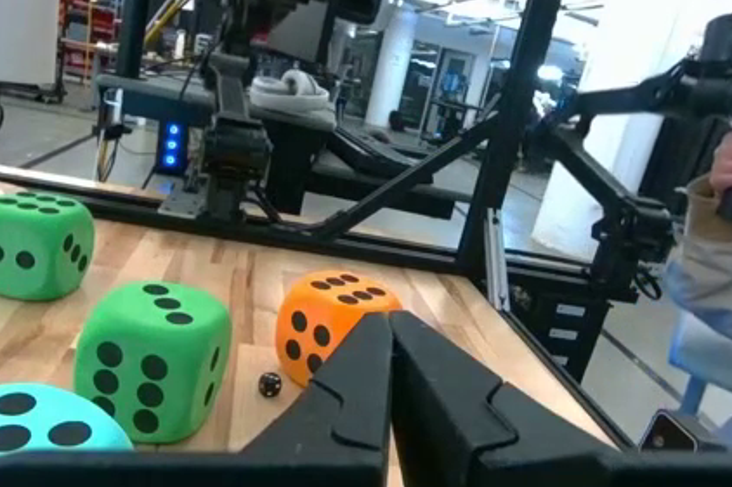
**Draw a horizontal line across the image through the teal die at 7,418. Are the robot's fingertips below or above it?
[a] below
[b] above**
[b]

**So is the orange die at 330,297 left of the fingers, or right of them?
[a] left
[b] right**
[a]

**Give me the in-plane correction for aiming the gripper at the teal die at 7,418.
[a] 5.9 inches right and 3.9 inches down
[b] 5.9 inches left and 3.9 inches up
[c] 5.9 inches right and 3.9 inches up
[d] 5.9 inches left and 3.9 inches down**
[d]

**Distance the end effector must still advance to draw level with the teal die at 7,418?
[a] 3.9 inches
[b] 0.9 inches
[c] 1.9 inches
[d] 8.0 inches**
[a]

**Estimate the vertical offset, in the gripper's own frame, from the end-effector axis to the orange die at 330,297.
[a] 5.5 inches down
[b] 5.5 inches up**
[a]

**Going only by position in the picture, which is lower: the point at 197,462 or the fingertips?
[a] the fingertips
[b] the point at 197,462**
[b]

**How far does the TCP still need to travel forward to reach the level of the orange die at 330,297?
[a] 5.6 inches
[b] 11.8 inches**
[b]

